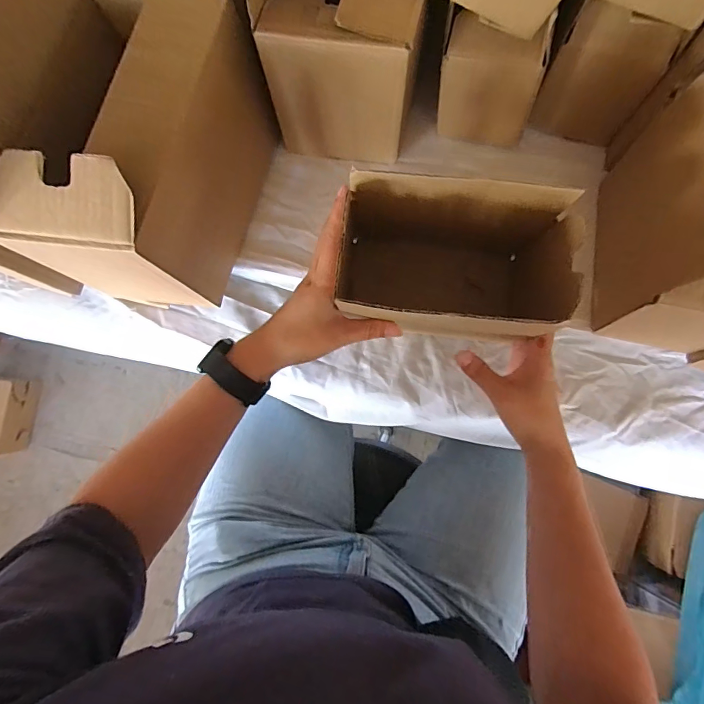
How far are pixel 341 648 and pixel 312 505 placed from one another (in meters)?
0.273

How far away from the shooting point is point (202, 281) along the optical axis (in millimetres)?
418

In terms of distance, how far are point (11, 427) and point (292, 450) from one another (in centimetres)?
93.1

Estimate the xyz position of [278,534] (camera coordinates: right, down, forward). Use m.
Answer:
(-0.086, 0.208, 0.496)

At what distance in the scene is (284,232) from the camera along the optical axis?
0.499 meters

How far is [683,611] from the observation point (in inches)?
30.49

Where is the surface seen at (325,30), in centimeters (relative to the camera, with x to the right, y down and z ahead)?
(-2.2, -26.3, 34.1)

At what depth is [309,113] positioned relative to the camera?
43.5 cm

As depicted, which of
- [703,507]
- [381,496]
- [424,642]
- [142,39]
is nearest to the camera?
[424,642]

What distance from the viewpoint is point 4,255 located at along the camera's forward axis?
1.348ft

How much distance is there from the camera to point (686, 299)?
34.0 cm

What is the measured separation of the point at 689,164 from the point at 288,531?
0.515 metres

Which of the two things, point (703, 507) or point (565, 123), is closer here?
point (565, 123)

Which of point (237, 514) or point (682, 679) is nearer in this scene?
point (237, 514)

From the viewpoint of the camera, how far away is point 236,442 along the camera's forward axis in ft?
1.790

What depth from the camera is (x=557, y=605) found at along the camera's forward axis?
1.138 ft

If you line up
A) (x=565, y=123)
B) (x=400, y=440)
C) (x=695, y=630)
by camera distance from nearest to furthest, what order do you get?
(x=565, y=123) → (x=695, y=630) → (x=400, y=440)

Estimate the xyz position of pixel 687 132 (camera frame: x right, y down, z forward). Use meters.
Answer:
(0.263, -0.173, 0.333)

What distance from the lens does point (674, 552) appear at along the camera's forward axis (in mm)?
862

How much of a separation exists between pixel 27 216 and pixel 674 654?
1.129 m

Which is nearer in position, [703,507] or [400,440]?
[703,507]

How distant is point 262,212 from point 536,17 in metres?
0.313

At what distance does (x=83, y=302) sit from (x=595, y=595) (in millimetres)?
572
